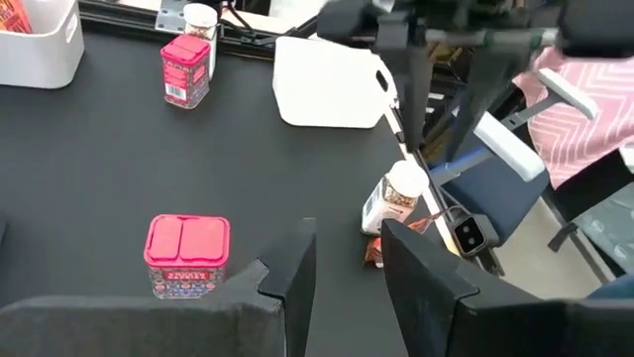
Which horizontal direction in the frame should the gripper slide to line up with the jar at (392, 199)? Right
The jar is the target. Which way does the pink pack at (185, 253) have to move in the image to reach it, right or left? Right
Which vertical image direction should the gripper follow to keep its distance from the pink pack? Up
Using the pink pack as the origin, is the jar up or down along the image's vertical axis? Up
